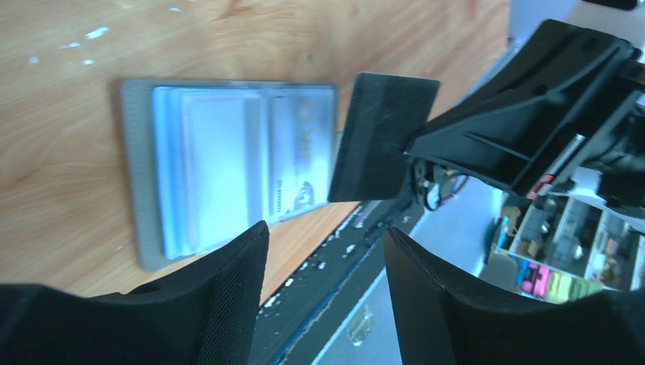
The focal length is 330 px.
> the camera and point (567, 287) less than 160cm apart? (yes/no)
no
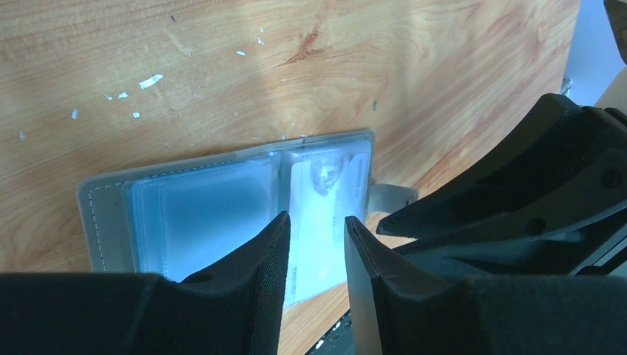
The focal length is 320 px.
> the camera and point (489, 225) less than 30cm apart? (yes/no)
yes
